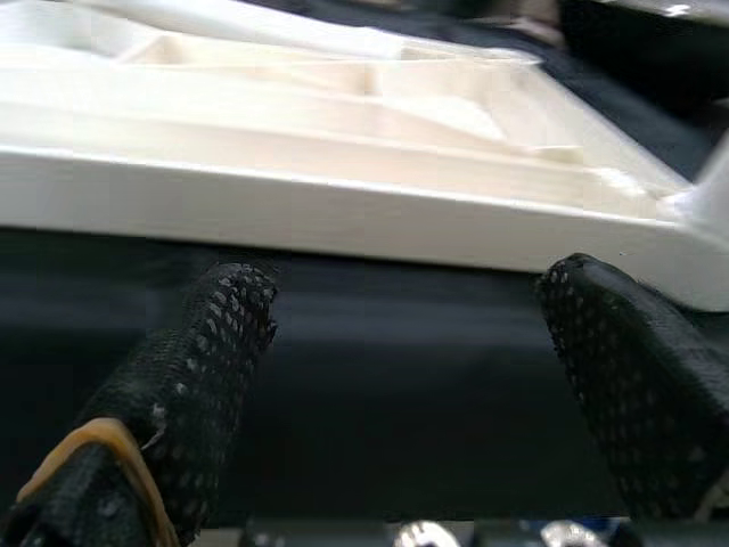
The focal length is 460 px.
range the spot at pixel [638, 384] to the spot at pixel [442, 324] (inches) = 3.9
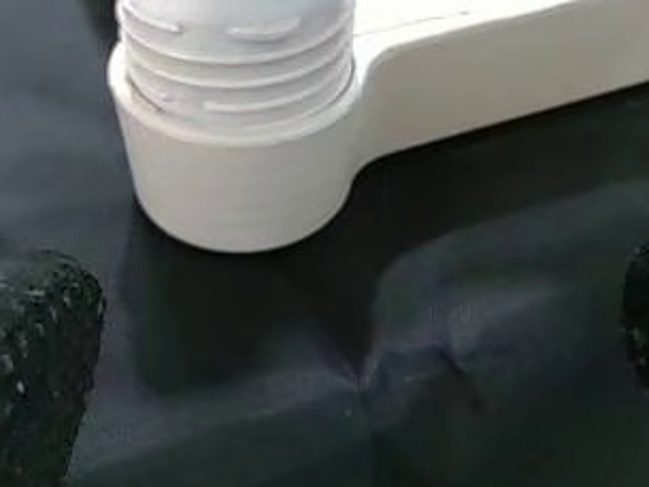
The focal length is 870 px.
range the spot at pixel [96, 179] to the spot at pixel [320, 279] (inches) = 2.4
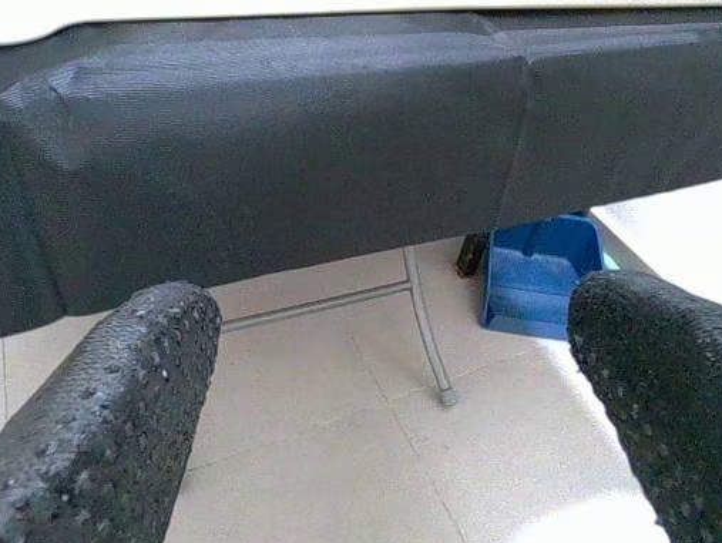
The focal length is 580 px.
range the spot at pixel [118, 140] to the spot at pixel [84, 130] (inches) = 0.5
